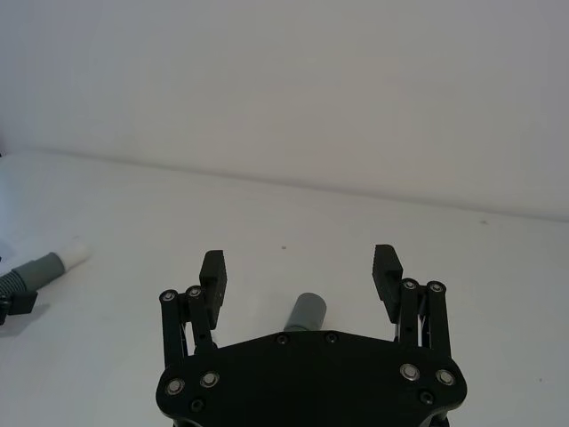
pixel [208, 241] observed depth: 0.400 metres
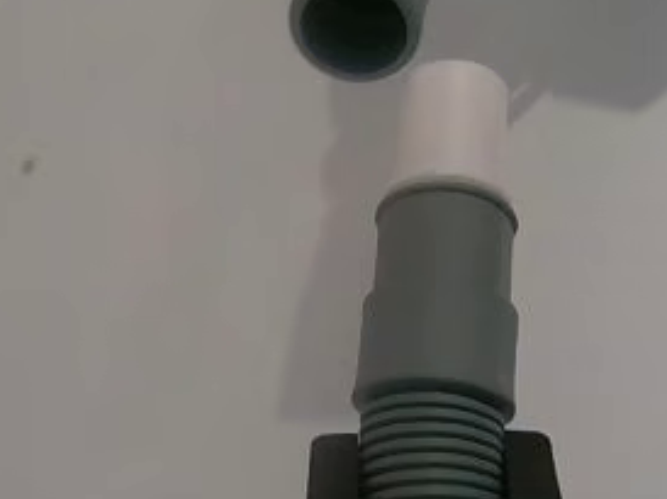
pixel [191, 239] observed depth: 0.336 metres
